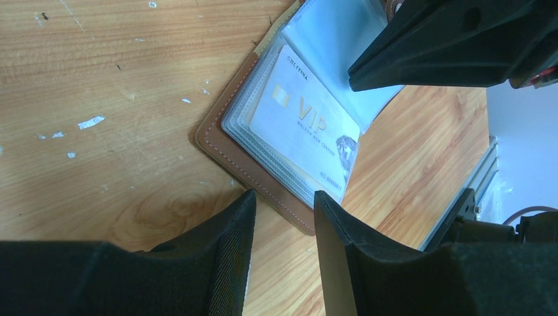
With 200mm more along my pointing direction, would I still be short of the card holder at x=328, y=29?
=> No.
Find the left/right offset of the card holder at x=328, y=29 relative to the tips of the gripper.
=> 26mm to the right.
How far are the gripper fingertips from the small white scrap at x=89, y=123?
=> 90mm.
